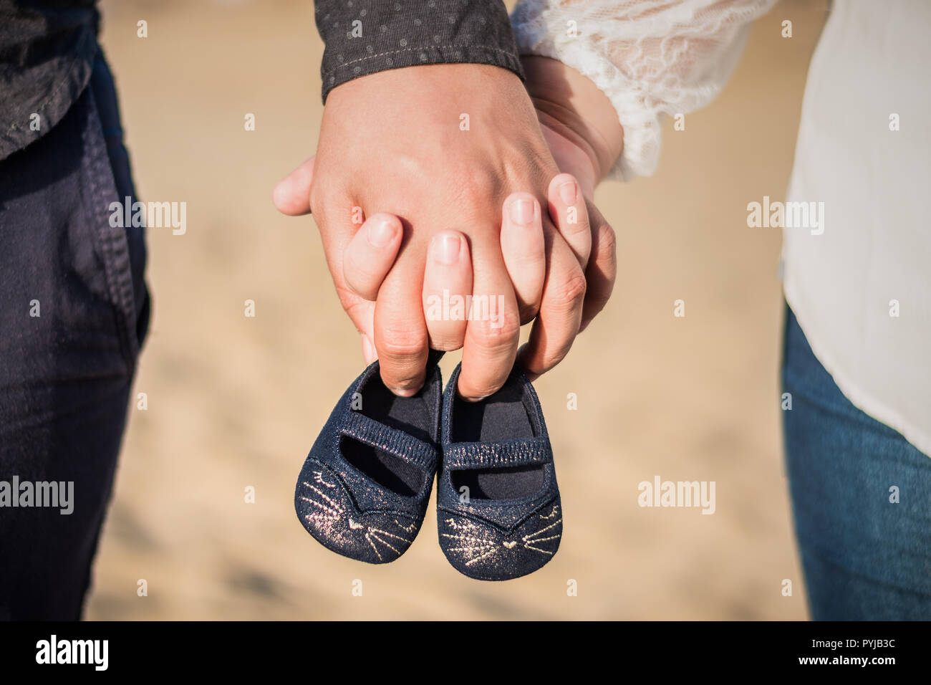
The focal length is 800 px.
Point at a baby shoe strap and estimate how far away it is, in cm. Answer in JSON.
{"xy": [497, 454], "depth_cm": 37.3}
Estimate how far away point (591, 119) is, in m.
0.408
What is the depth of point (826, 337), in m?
0.371
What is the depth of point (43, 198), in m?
0.353
